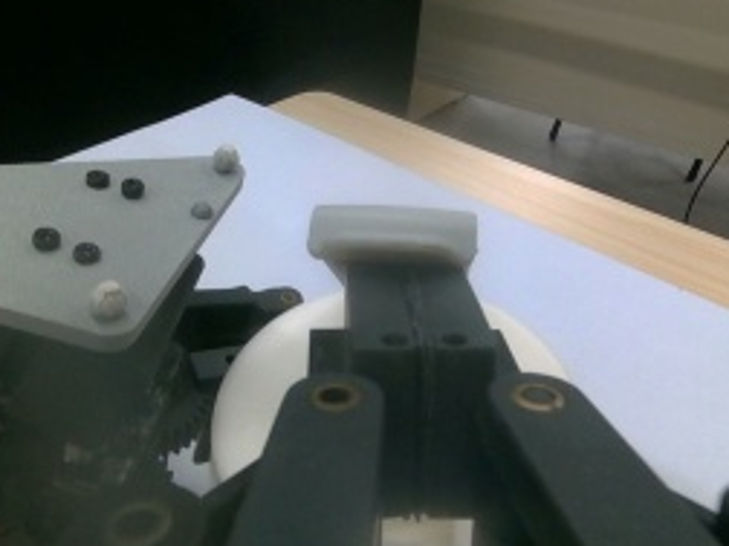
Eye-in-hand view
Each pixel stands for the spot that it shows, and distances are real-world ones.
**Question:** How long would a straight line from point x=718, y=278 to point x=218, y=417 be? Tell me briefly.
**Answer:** Around 14 inches.

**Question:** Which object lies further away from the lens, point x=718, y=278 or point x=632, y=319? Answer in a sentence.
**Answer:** That would be point x=718, y=278.

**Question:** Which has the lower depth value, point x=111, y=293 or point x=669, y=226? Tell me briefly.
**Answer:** Closer: point x=111, y=293

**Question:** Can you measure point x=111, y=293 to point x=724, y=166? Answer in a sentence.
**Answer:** My estimate is 60 inches.

